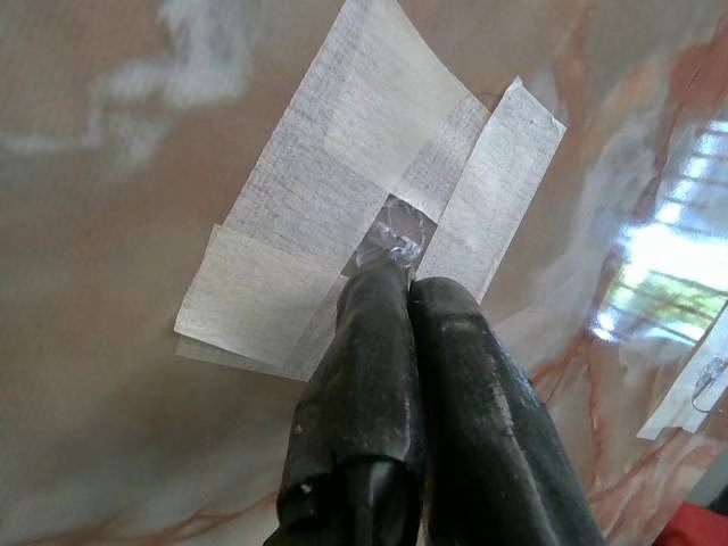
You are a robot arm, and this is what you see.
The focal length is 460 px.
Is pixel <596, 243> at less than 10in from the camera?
Yep.
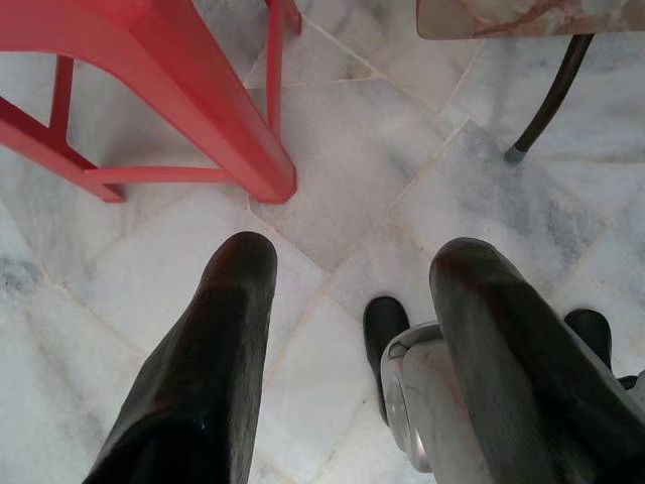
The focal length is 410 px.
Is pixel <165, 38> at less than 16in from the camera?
Yep.
